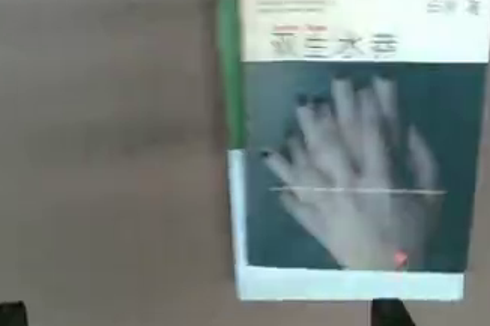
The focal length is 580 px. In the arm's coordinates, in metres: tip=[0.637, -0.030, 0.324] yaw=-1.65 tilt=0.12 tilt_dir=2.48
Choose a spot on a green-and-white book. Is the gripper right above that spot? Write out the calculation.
Green-and-white book: at (233, 96)
Going straight down, the gripper lands at: (251, 94)
Offset right in the image ≈ -0.014 m
Offset up in the image ≈ -0.005 m
Image right, in the arm's axes = (cos(yaw), sin(yaw)) = (cos(-1.65), sin(-1.65)) = (-0.079, -0.997)
Image up, in the arm's axes = (-sin(yaw), cos(yaw)) = (0.997, -0.079)
Move = offset right × image right + offset up × image up = -0.014 × (-0.079, -0.997) + (-0.005) × (0.997, -0.079) = (-0.004, 0.014) m
New position = tip + move = (0.637, -0.030) + (-0.004, 0.014) = (0.633, -0.016) m
Length of the move = √((-0.004)² + 0.014²) = 0.015 m
Lined up (within 0.02 m)? 0.015 < 0.02, so yes
